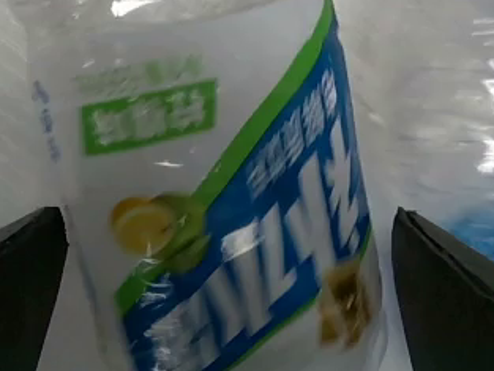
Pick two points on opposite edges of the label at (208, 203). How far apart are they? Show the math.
Real size ≈ 5.7 cm
Edges: (75, 229), (360, 174)
Size in pixels = sqrt((360 - 75)^2 + (229 - 174)^2) = 290 px
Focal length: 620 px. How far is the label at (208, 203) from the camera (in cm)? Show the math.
Distance from the camera = focal length * real size / size in pixels = 620 * 5.7 / 290 = 12.2 cm
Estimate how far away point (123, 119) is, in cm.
11.0
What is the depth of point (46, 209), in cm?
14.3
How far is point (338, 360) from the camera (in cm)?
12.7
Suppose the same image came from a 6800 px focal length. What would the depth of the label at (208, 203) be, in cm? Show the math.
Distance from the camera = focal length * real size / size in pixels = 6800 * 5.7 / 290 = 133.7 cm
